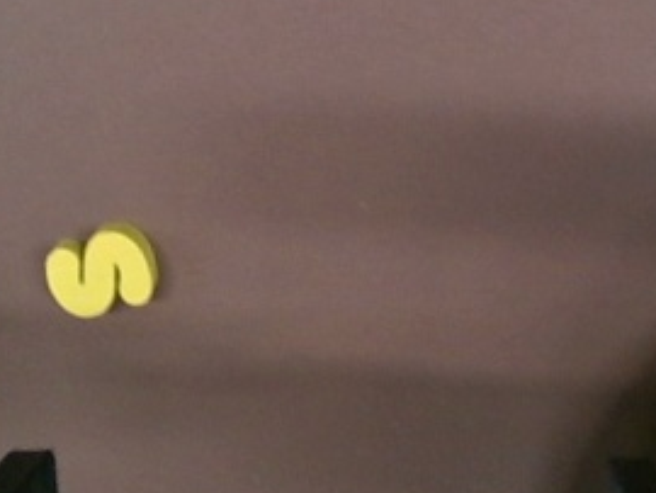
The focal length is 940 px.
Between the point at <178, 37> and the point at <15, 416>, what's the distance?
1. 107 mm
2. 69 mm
1.
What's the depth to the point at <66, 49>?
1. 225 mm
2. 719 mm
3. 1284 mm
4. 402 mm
1.
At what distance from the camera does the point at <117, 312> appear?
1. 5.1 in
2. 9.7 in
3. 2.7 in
2.
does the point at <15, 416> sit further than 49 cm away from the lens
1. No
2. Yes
1.
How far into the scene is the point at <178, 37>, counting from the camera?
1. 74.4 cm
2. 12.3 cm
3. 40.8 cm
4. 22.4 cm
4.
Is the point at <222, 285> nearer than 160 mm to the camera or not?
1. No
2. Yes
1.
